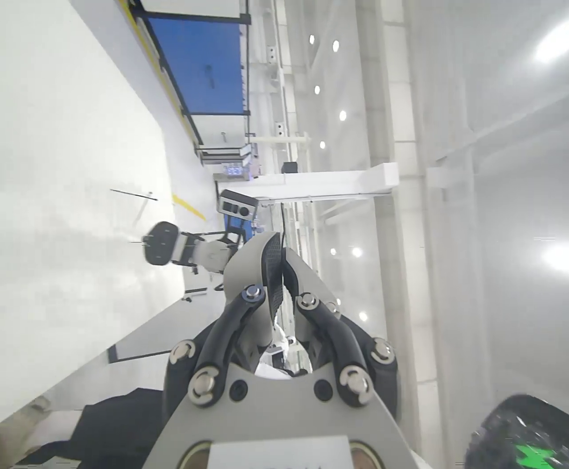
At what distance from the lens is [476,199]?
90.78 inches

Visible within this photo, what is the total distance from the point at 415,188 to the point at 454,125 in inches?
32.67

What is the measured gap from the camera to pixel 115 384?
1.063 m

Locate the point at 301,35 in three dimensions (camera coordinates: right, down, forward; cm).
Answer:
(35.8, -429.8, 458.0)

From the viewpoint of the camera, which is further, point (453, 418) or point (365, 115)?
point (365, 115)

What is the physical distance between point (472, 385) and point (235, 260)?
3.474 m

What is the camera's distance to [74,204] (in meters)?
0.296

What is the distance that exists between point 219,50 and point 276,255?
275.4 cm

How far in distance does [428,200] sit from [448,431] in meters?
3.108

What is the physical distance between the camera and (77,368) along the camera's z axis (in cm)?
24.7

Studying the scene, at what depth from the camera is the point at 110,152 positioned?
1.325 feet

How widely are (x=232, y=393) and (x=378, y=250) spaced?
12.375ft

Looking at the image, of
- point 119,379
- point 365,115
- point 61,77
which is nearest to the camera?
point 61,77

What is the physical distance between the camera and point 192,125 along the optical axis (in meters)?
2.932

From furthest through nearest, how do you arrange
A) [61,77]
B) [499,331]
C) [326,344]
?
[499,331] > [61,77] > [326,344]

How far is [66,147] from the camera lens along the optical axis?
295mm

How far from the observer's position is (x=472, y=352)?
7.200 ft

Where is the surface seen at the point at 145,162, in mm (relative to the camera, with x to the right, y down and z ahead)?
(-378, -195, 547)

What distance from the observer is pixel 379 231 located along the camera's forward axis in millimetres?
3511

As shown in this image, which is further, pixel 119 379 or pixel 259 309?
pixel 119 379

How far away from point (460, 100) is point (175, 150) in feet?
11.482

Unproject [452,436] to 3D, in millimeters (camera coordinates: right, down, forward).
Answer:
(2174, 2605, 2307)

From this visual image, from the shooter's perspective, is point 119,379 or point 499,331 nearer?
point 119,379
